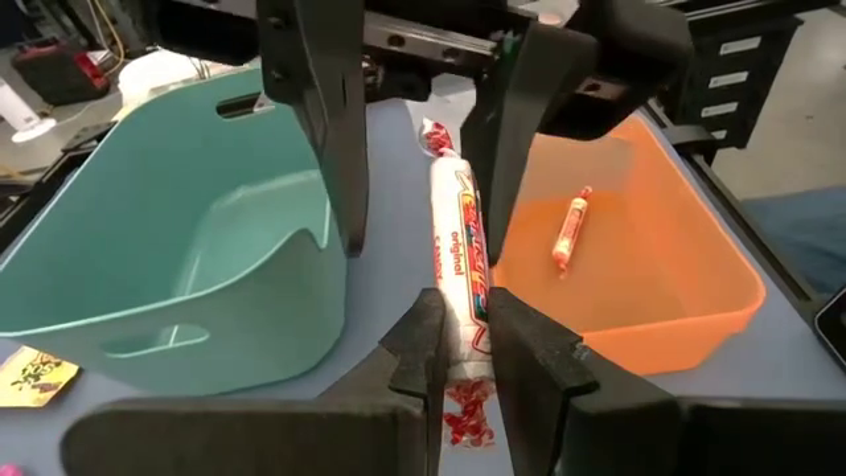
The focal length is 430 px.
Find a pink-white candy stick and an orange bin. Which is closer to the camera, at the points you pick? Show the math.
Pink-white candy stick: pixel (450, 226), depth ≈ 11.3 cm
Orange bin: pixel (661, 277), depth ≈ 29.0 cm
Depths: 11.3 < 29.0
Closer: pink-white candy stick
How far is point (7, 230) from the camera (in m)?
0.51
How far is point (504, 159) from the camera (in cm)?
13.3
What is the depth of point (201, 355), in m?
0.24
